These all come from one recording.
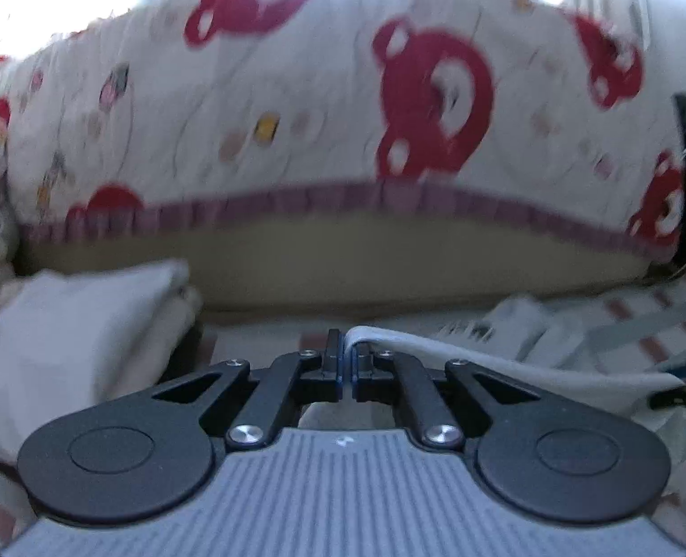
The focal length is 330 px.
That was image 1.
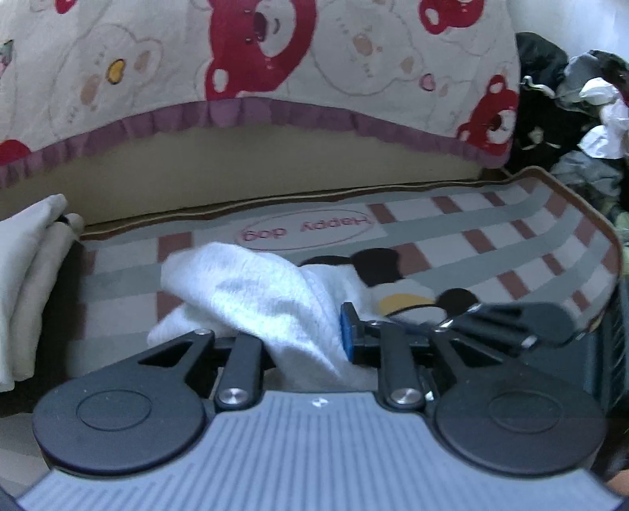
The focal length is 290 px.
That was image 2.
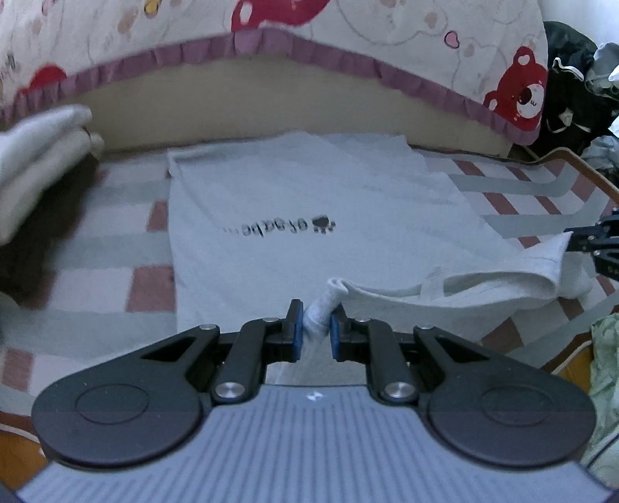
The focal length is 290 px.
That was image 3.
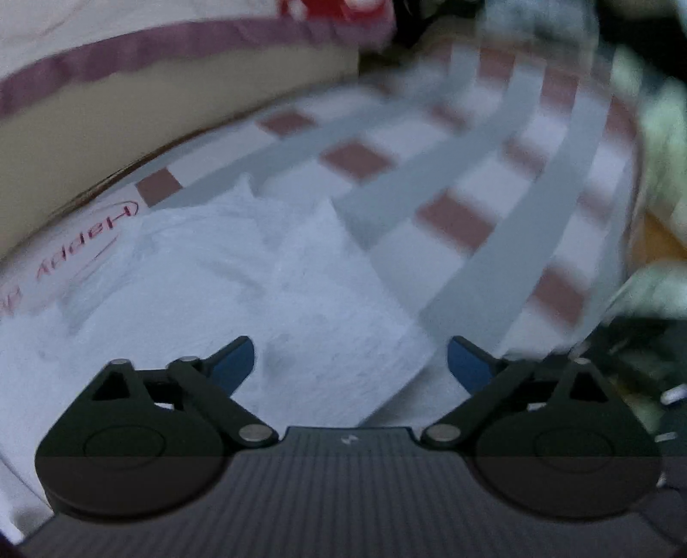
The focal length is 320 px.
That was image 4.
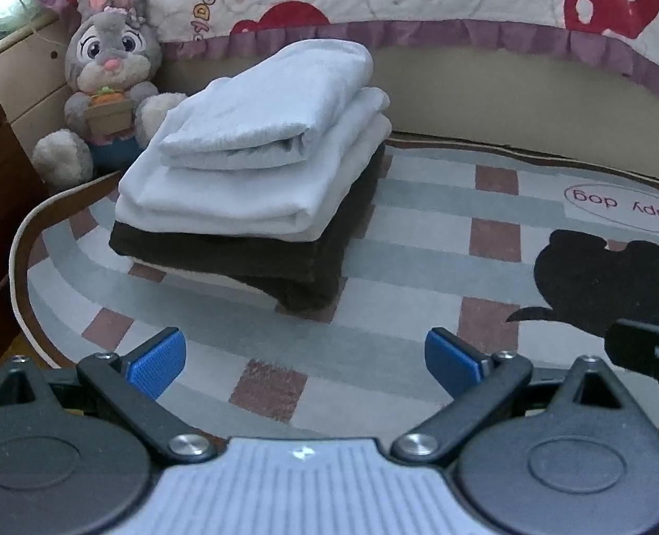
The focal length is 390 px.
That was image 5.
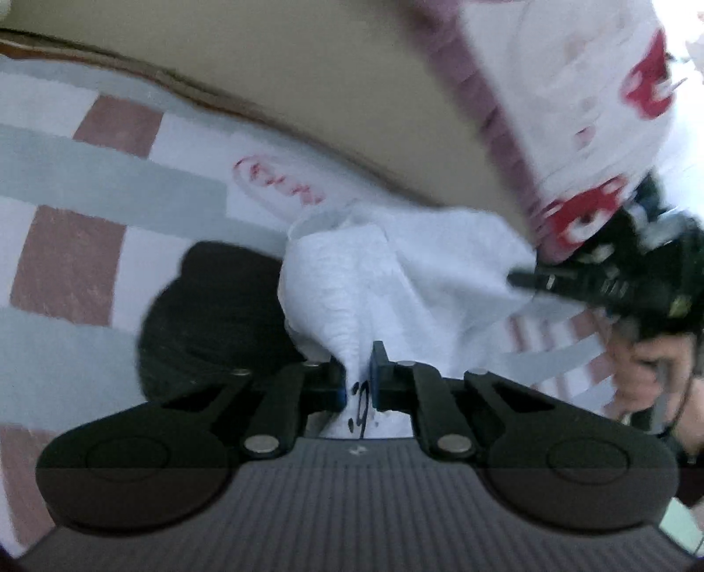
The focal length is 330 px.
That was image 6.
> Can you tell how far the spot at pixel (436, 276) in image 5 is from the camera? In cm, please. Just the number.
43.7
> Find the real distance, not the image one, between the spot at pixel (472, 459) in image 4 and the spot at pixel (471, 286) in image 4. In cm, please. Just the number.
24.9
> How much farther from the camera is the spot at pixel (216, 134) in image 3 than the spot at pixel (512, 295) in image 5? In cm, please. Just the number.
15.4
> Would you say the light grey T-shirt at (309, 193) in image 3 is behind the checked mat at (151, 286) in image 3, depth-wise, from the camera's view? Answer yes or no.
Yes.
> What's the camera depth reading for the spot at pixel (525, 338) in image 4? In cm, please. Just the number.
24.8
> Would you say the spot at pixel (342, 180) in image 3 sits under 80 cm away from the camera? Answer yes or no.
Yes.
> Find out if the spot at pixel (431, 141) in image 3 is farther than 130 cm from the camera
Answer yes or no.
No.
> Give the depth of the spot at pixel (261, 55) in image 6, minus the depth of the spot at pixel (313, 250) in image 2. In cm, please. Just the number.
-24.4
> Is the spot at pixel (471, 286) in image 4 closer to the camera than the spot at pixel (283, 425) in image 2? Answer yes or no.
No.
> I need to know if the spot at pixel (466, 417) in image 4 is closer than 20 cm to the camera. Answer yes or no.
Yes.
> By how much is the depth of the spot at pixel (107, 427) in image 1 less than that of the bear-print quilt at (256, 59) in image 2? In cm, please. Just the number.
34.1
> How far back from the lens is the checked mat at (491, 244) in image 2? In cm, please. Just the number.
57.6
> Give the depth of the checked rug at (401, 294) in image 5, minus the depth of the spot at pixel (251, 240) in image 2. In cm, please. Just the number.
-7.8
